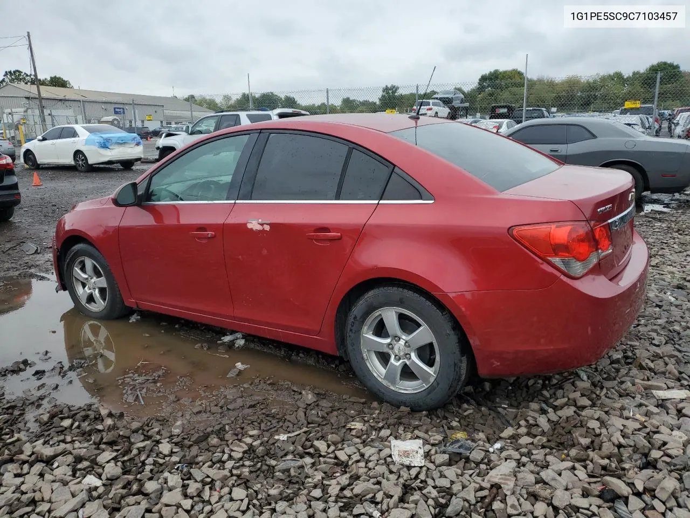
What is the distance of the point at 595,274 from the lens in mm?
2582

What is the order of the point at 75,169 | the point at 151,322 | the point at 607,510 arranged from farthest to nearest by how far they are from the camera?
the point at 75,169
the point at 151,322
the point at 607,510

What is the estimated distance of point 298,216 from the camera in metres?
3.15

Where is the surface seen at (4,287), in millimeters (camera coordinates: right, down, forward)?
(-3654, 309, 5664)

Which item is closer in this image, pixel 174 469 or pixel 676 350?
pixel 174 469

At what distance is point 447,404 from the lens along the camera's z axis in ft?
10.0

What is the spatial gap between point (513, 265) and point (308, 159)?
145cm

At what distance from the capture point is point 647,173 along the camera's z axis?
839cm

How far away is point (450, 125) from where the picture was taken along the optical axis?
365 centimetres

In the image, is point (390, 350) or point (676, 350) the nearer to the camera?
point (390, 350)

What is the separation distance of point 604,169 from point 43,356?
4.24 metres

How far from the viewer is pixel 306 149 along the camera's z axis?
3.31 metres

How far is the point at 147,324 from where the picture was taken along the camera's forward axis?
454cm

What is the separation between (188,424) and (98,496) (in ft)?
2.13

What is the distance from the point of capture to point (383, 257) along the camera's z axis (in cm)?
281

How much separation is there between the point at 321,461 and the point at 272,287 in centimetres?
114

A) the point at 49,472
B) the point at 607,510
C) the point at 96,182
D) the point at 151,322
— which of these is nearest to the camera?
the point at 607,510

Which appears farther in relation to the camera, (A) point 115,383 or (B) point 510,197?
(A) point 115,383

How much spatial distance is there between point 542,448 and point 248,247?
2027 mm

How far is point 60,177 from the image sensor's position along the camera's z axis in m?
16.1

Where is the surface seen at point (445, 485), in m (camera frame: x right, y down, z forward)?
(0.46, 1.02, 2.39)

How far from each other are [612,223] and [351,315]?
1.47 m

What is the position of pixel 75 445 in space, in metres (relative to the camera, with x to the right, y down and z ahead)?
(-1.43, 0.99, 2.79)
